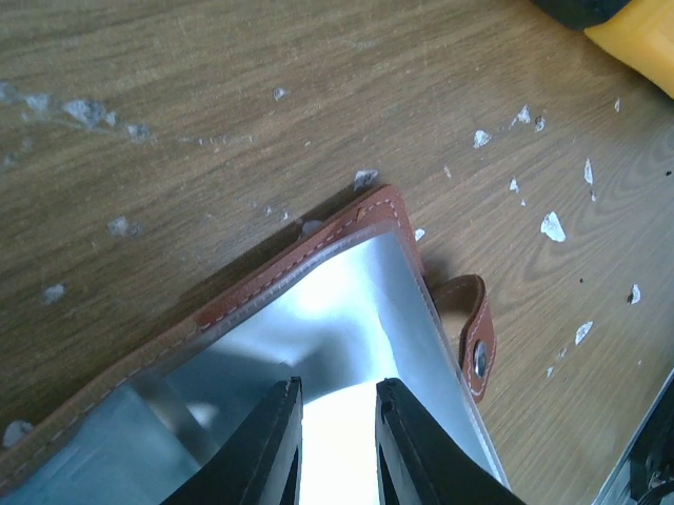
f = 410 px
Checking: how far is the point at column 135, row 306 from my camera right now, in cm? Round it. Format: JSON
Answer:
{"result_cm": 8}
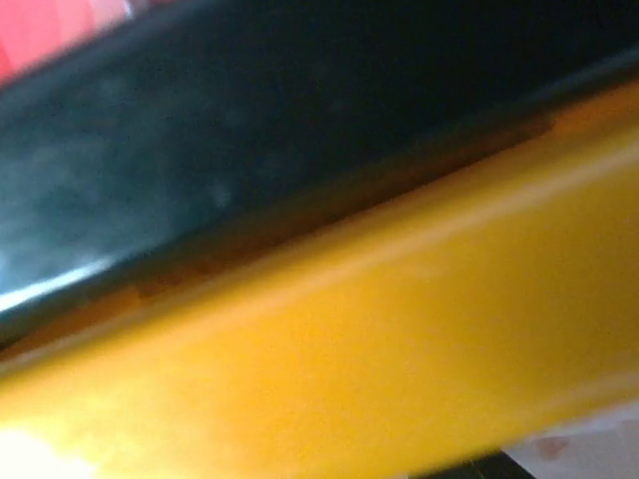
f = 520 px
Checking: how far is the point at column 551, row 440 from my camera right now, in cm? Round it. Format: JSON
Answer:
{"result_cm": 10}
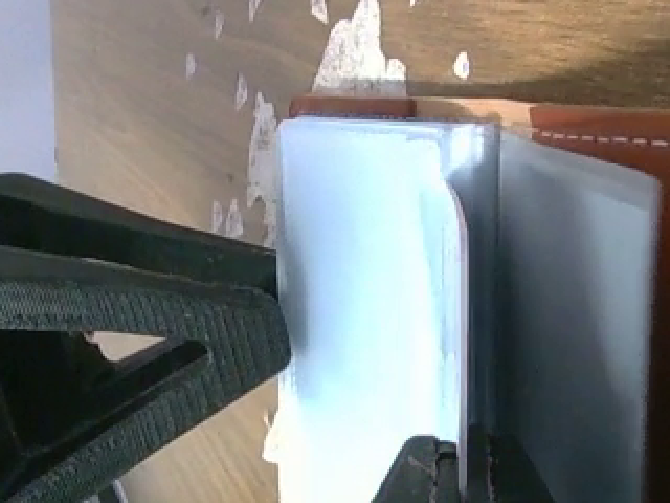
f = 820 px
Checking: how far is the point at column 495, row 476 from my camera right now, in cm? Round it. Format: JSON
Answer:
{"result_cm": 8}
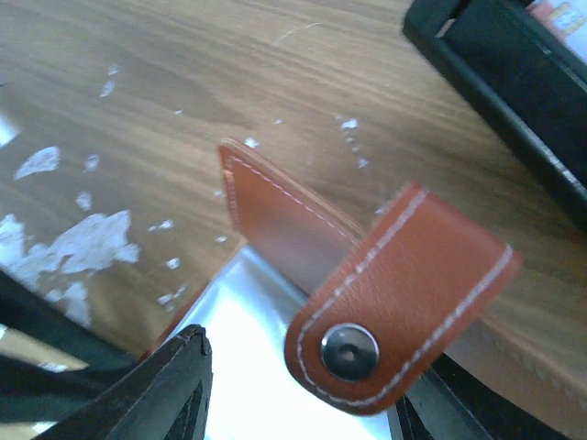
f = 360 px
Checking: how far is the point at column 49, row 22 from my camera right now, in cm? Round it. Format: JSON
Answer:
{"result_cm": 20}
